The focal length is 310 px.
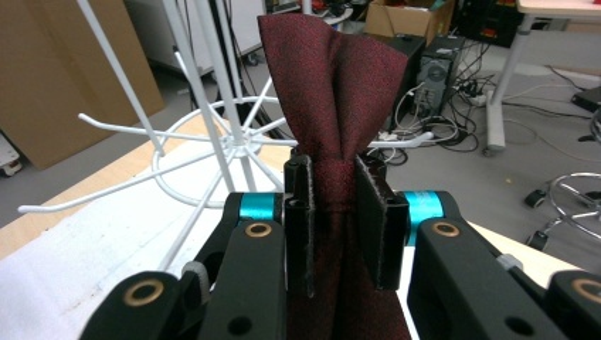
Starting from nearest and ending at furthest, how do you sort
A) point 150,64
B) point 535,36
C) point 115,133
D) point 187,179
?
point 187,179
point 535,36
point 115,133
point 150,64

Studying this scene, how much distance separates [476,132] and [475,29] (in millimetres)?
1264

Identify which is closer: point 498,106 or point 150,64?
point 498,106

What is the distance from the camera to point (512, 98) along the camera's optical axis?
176.3 centimetres

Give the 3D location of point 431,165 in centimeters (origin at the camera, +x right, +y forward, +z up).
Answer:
(60.0, 140.4, 2.0)

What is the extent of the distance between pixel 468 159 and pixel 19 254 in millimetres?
1529

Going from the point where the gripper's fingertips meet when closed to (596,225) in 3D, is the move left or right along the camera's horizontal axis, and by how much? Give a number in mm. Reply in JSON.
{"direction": "right", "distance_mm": 1011}

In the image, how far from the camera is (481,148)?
1.46 metres

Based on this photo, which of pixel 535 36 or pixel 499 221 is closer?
pixel 499 221

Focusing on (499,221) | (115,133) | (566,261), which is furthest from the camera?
(115,133)

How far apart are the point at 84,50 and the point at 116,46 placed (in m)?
0.15

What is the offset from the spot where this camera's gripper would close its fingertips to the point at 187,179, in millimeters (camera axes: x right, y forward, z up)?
(-178, 351, -8)

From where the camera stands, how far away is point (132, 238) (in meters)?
0.39

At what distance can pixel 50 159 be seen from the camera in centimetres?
153.9

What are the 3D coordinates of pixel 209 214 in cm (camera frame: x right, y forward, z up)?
(-12.1, 40.9, -6.0)

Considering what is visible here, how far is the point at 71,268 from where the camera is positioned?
36.2cm

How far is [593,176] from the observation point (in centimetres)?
112.7

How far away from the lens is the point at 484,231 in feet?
1.26

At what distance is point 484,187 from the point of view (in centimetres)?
127.1

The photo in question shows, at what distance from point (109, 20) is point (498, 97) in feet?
6.42

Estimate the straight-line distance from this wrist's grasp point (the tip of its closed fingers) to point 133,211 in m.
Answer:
0.39

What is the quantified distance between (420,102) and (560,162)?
66.4cm

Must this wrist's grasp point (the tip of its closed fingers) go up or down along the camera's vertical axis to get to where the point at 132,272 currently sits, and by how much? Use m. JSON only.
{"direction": "down", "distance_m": 0.112}

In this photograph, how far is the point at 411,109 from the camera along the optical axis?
1.67 m

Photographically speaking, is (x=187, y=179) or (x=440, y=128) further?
(x=440, y=128)

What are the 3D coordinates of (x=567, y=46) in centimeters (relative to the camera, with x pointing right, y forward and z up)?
(112.8, 129.2, 52.1)

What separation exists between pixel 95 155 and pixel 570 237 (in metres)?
2.11
